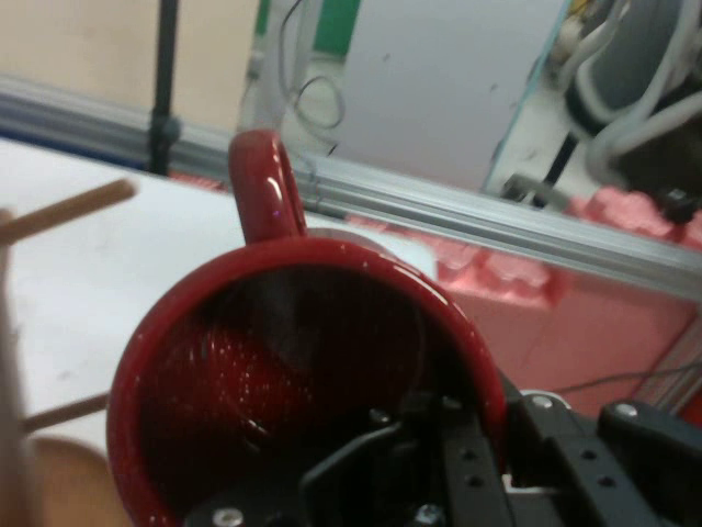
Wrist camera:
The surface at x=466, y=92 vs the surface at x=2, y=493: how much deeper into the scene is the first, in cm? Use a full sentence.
The distance from the camera to the surface at x=466, y=92 minus the distance to the surface at x=2, y=493 comes out to 73.8 cm.
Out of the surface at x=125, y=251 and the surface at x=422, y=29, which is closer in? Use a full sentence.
Looking at the surface at x=125, y=251 and the surface at x=422, y=29, what sits nearer the lens is the surface at x=125, y=251.
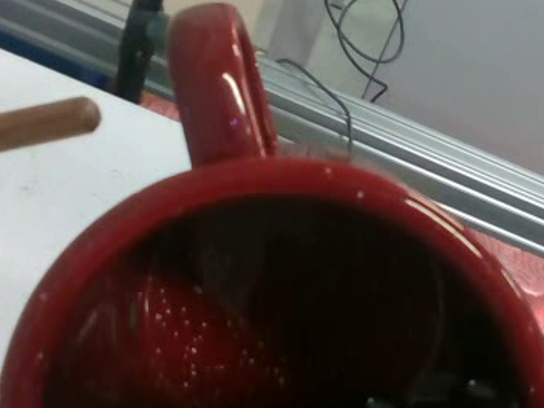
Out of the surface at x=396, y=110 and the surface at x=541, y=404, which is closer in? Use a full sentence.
Looking at the surface at x=396, y=110 and the surface at x=541, y=404, what sits nearer the lens is the surface at x=541, y=404.
